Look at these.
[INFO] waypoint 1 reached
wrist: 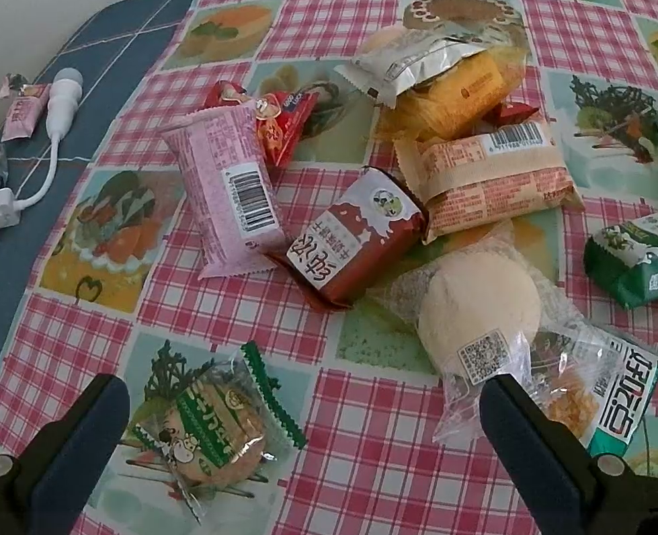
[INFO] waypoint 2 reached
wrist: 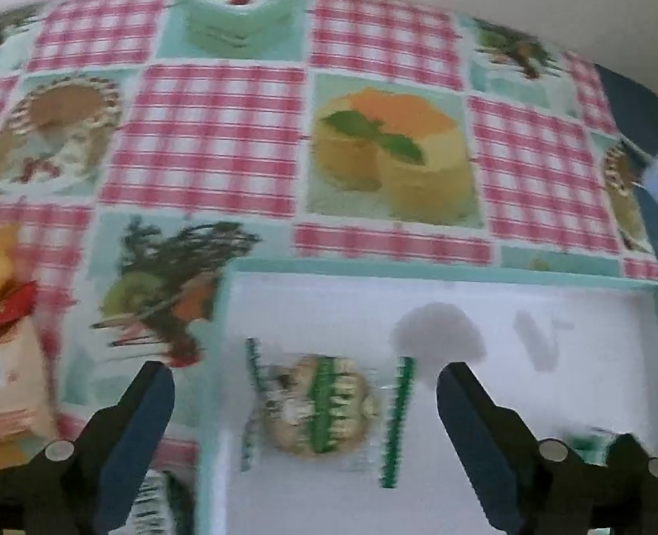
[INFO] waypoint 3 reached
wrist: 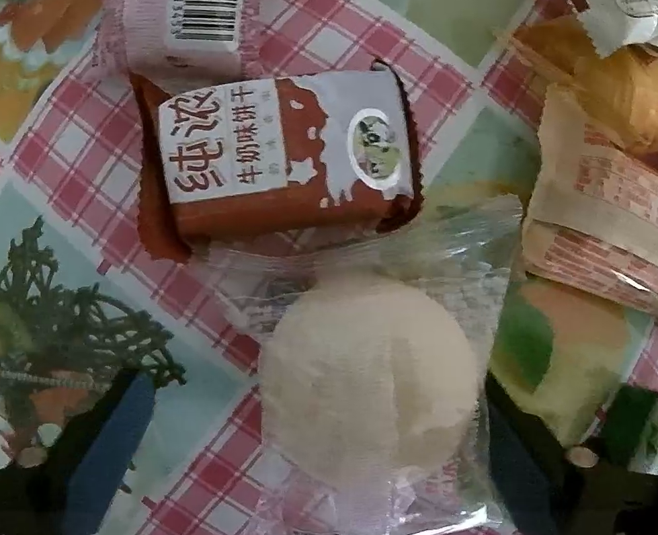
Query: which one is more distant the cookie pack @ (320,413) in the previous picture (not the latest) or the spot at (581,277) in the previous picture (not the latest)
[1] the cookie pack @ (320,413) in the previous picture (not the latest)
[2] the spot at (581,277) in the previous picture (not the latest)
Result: [2]
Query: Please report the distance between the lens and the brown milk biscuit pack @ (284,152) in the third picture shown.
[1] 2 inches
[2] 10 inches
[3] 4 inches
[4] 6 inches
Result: [3]
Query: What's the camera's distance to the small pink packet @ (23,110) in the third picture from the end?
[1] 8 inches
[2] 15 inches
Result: [2]
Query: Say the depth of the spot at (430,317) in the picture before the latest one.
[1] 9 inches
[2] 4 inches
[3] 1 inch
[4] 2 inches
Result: [1]
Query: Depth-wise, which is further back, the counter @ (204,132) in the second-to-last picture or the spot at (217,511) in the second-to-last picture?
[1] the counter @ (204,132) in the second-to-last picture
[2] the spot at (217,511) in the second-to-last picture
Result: [1]
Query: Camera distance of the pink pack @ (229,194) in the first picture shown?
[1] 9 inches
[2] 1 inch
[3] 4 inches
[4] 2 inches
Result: [1]
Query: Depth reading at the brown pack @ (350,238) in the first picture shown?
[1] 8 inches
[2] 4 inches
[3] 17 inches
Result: [1]
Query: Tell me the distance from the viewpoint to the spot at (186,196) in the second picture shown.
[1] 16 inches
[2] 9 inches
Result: [2]
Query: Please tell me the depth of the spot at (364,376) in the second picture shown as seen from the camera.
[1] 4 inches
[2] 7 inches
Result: [2]
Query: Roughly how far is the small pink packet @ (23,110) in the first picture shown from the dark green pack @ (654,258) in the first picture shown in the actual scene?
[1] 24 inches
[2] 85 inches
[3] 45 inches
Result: [1]
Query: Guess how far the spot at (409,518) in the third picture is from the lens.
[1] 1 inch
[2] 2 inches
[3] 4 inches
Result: [3]
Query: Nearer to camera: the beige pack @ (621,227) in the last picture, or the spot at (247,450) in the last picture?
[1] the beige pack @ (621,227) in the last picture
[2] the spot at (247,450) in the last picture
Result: [1]
